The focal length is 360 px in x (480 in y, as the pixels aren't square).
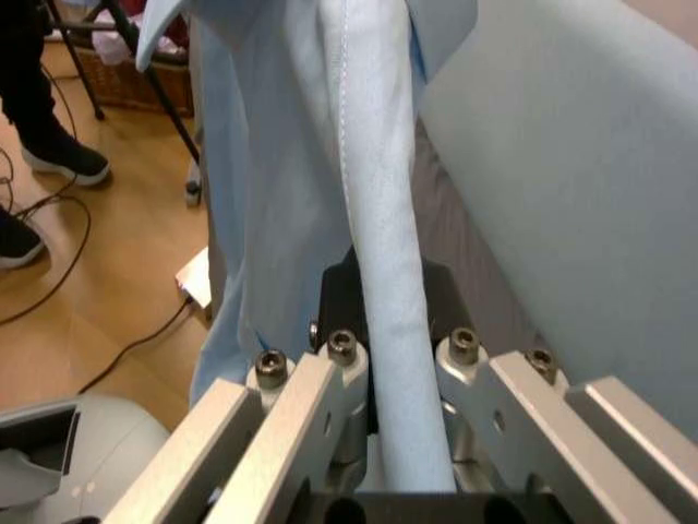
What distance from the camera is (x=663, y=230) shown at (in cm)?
50.0

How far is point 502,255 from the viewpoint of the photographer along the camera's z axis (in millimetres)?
772

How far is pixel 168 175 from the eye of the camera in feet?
4.449

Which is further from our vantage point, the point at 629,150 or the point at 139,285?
the point at 139,285

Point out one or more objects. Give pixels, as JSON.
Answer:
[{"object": "shirt", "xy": [381, 263]}]

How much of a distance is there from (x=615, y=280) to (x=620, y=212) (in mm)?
80

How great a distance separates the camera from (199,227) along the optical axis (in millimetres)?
1246

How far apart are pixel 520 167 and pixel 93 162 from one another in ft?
4.615

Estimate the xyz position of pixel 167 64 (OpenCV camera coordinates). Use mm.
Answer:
(-703, -587, 1393)

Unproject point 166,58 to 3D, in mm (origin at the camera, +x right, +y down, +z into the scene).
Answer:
(-708, -607, 1394)

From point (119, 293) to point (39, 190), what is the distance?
487 mm

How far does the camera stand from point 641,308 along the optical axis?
0.526m

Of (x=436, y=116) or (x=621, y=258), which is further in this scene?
(x=436, y=116)

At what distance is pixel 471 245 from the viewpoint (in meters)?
0.782

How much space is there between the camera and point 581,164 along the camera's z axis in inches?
23.78

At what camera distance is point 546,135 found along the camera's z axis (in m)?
0.661

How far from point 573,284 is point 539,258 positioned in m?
0.077
